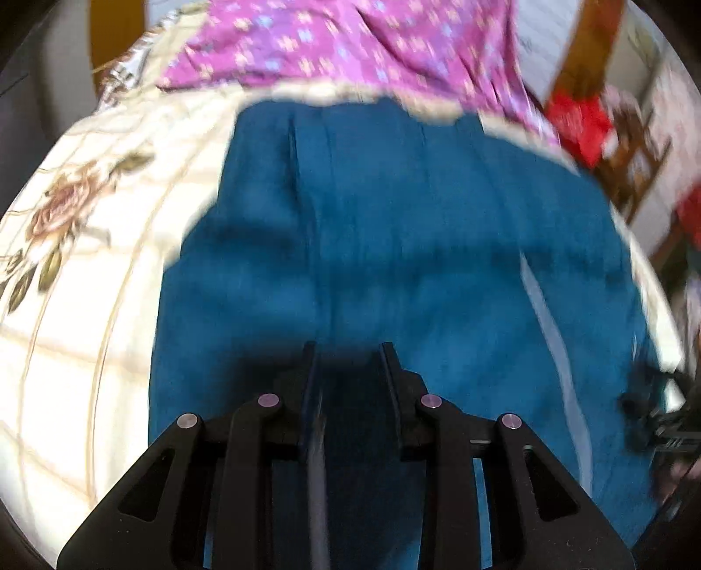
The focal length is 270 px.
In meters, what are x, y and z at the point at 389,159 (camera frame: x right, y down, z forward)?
(0.035, -0.105, 0.205)

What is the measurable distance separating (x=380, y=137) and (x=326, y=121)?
5.3 centimetres

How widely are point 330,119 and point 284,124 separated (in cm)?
4.6

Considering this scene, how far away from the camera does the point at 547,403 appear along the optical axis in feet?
0.424

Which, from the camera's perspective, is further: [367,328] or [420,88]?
[420,88]

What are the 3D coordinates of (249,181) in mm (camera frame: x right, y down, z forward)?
(-68, -74, 172)

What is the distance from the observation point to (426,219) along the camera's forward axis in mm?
179

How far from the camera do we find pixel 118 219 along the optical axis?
0.189m

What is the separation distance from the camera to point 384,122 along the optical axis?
0.798 ft

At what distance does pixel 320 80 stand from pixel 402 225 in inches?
21.97

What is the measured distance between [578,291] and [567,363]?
0.079 meters

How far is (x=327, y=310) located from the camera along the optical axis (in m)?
0.149

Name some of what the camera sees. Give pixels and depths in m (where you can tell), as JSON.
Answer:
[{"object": "purple flowered cloth", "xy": [351, 38]}, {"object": "blue jacket", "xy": [416, 245], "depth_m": 0.171}, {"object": "bed", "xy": [96, 272]}]

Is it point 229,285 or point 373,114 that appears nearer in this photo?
point 229,285

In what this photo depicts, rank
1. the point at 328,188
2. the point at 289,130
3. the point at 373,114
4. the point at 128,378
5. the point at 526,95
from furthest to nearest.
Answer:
the point at 526,95 → the point at 373,114 → the point at 289,130 → the point at 328,188 → the point at 128,378

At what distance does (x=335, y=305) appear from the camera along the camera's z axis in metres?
0.151

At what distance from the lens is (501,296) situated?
0.557 ft

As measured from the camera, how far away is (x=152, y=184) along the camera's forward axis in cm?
22.2
